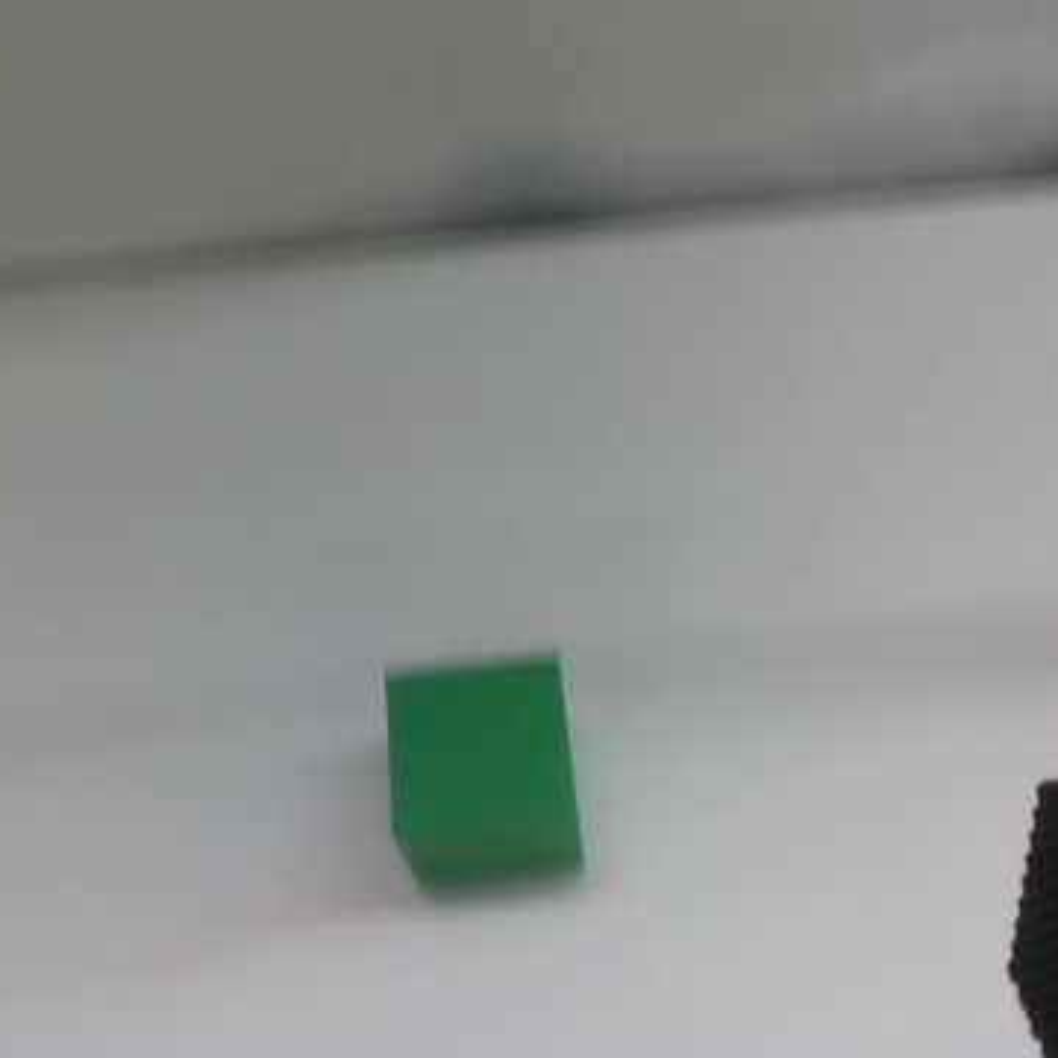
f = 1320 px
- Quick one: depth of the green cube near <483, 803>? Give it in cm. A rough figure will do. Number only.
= 36
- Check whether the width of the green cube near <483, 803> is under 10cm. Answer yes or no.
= yes
